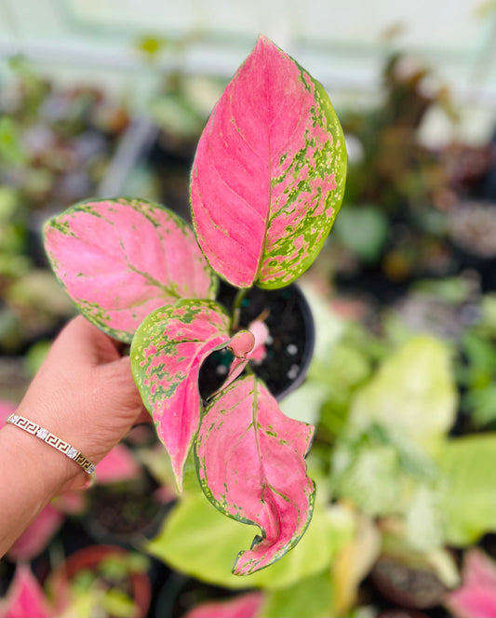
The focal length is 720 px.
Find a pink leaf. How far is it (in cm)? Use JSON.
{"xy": [267, 172], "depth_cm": 35.5}
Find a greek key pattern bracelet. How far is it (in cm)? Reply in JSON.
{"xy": [52, 441], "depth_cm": 40.3}
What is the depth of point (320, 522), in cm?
60.3
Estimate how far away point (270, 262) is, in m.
0.383
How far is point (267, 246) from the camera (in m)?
0.379
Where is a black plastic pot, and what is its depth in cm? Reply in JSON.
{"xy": [278, 343], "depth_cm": 48.5}
